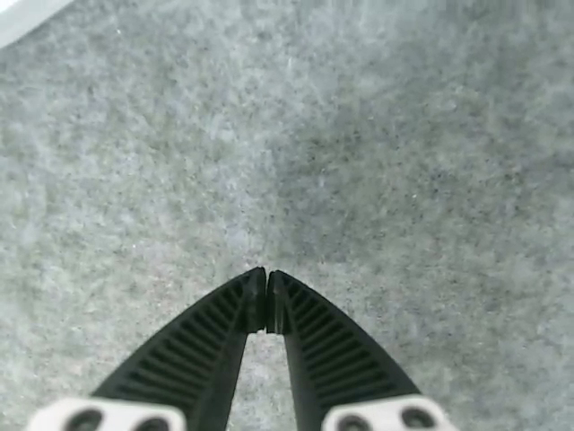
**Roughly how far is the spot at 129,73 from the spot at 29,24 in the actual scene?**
3 cm

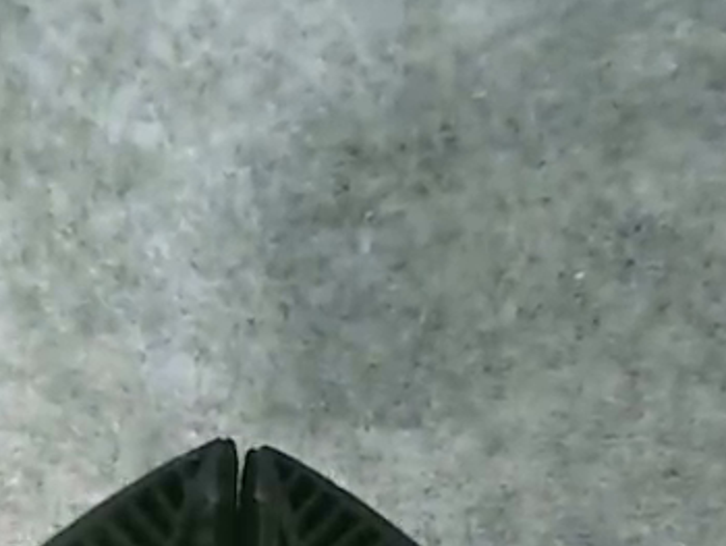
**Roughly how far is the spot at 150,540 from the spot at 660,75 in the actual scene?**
8 cm

